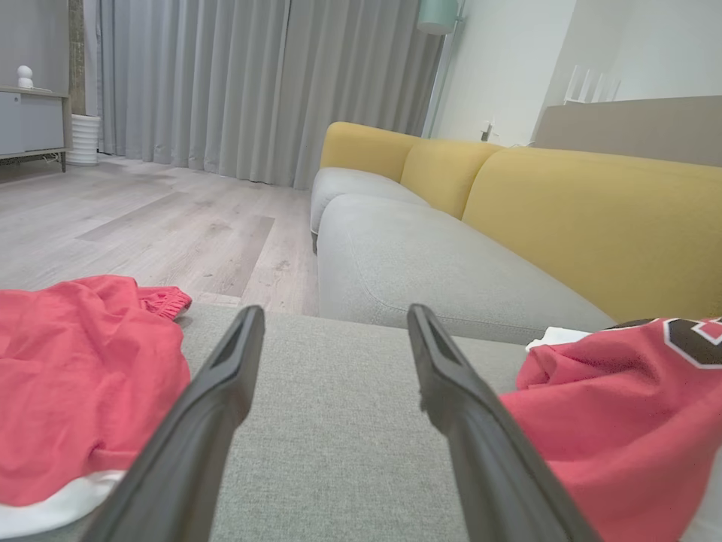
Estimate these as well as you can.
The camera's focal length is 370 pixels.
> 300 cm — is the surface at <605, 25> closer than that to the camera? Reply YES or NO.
YES
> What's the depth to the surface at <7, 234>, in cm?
The camera is 126.7 cm from the surface at <7, 234>.
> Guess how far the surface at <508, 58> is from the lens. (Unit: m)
Depth: 2.200 m.
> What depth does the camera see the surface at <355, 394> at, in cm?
It's 29.6 cm away.
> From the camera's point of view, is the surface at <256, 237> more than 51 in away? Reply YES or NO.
YES
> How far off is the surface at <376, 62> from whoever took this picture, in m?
Depth: 3.385 m.
